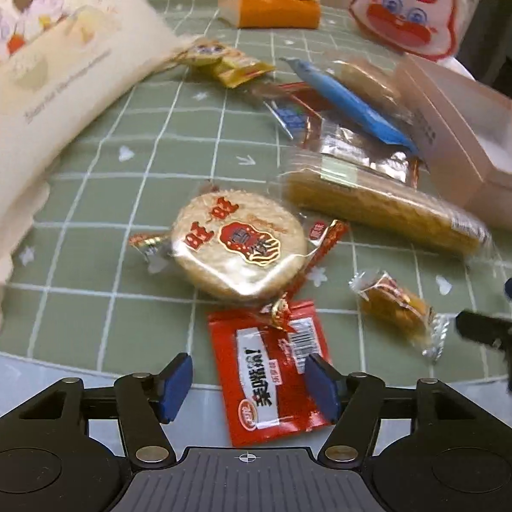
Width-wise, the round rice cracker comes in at 7.8 cm.
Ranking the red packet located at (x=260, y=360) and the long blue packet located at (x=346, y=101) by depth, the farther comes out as the long blue packet.
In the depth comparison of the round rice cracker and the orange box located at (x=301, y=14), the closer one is the round rice cracker.
